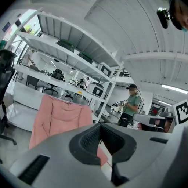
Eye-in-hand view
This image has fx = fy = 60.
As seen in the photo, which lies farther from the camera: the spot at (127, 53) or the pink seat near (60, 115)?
the spot at (127, 53)
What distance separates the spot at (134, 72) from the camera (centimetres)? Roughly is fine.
267 centimetres
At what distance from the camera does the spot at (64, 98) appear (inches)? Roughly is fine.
56 inches
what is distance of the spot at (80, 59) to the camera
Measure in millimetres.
694 millimetres
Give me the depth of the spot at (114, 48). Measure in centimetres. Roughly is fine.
158 centimetres
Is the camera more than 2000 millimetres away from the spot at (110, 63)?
no
